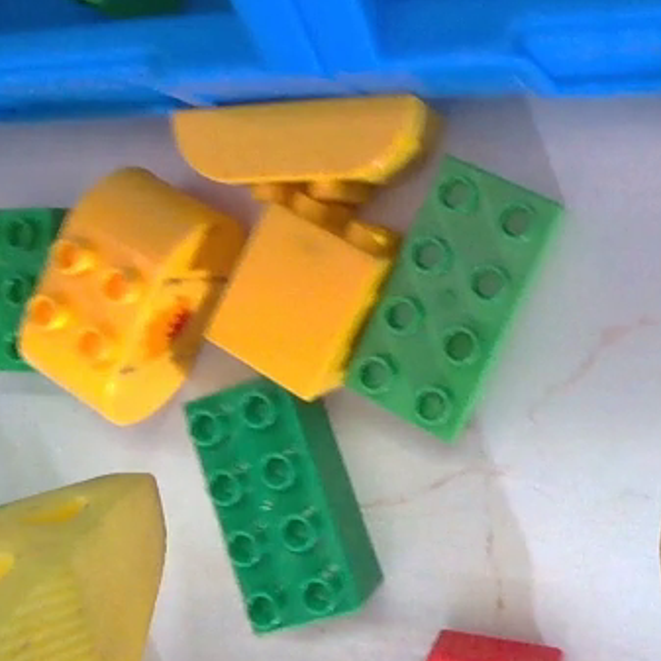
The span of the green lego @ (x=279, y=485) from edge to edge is four centimetres.
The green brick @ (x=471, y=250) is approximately three centimetres in width.
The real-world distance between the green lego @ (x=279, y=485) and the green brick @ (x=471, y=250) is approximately eight centimetres.
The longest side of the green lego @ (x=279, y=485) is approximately six centimetres.
